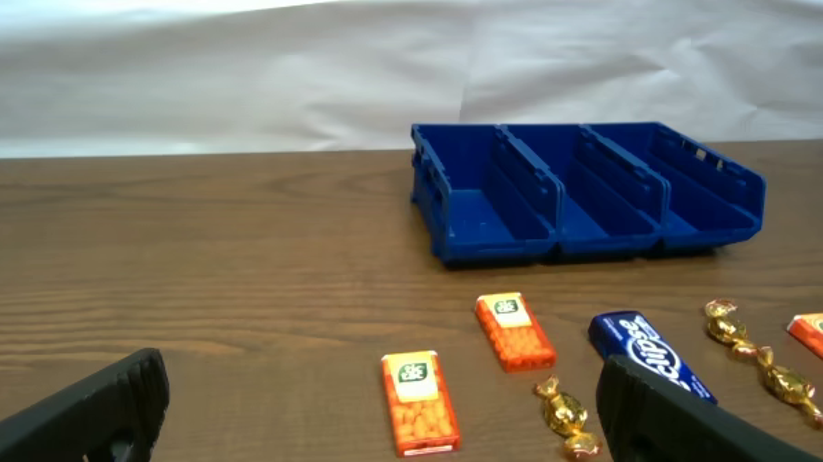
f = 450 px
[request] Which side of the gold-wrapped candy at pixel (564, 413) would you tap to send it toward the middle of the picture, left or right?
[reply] right
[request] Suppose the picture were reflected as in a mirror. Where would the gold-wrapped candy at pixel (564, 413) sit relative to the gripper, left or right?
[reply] left
